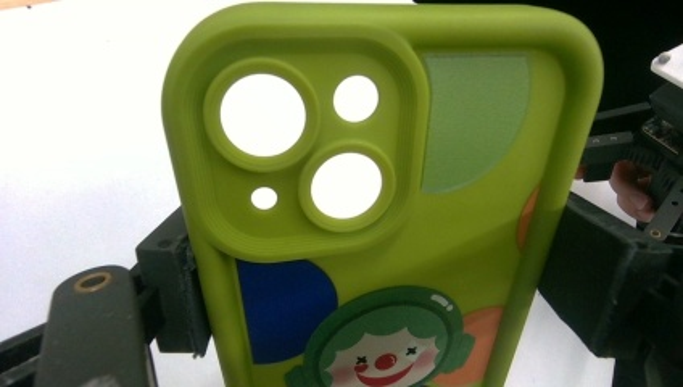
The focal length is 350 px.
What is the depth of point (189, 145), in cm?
5.1
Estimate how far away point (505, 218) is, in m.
0.068
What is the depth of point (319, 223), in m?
0.058
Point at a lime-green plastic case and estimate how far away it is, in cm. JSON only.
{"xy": [376, 297], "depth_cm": 7.1}
